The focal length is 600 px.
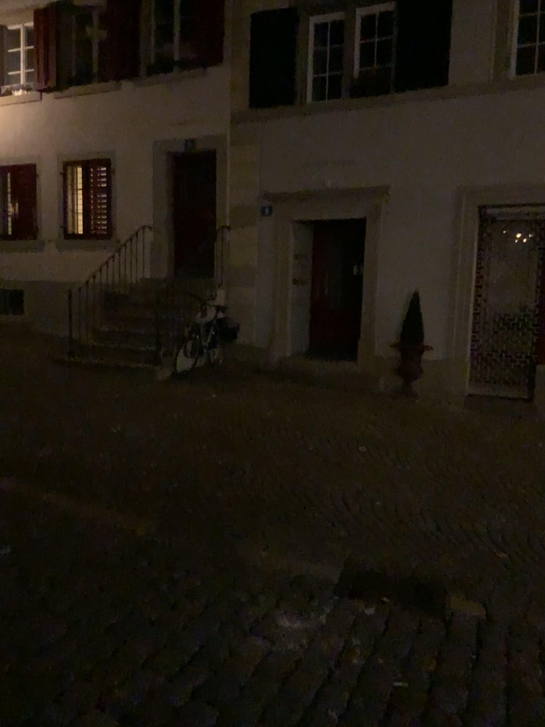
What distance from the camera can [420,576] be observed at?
11.0 feet

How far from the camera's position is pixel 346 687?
2273mm

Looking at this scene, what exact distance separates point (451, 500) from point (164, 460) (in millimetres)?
2286

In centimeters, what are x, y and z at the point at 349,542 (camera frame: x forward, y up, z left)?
(370, -114, -48)

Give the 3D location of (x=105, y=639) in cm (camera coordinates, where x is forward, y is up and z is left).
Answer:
(241, -113, 66)

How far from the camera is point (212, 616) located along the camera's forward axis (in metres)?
2.69

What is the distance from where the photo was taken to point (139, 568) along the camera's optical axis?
3.07m

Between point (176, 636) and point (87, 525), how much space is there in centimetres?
128

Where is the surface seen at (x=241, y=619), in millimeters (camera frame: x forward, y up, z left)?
(2693, -1174, 134)

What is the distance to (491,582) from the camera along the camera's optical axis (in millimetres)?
3363

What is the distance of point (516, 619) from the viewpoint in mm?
2980

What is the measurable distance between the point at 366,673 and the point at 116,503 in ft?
6.94

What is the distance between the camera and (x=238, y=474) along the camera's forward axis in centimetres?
478

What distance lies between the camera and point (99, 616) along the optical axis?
2.57 meters

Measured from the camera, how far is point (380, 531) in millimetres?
3928
